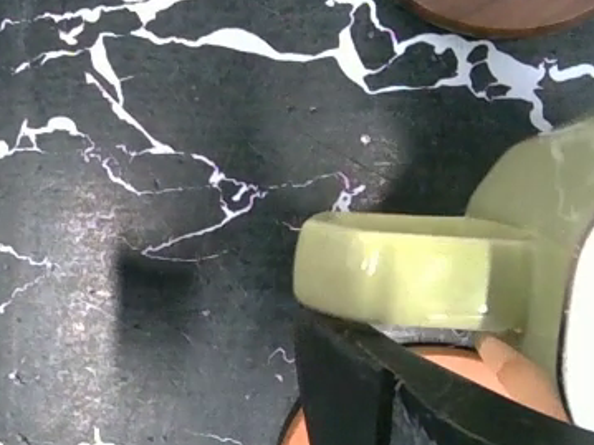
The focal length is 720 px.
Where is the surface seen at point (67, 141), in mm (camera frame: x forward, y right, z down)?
(216, -72, -25)

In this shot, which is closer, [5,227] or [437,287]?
[437,287]

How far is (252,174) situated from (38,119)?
69 millimetres

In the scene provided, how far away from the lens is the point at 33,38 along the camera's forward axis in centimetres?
21.5

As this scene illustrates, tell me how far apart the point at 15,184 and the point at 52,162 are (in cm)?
1.4

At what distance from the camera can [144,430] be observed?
8.66 inches

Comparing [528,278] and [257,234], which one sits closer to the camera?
[528,278]

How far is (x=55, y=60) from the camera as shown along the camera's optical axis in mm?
215

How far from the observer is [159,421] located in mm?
220

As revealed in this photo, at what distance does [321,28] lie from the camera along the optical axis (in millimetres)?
217

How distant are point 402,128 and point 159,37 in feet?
0.25

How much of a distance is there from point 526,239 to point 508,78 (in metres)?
0.10

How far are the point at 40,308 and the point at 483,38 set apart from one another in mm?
155

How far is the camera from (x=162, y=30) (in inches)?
8.50

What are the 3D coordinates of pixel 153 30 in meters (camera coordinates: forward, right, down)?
(0.216, -0.044, -0.059)

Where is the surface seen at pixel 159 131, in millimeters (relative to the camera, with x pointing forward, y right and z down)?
(217, -42, -28)

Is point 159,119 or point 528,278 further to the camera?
point 159,119

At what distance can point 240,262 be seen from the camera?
0.22 metres

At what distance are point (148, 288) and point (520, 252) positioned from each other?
0.391 feet

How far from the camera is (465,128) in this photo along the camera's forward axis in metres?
0.22

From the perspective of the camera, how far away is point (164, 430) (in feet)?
0.72
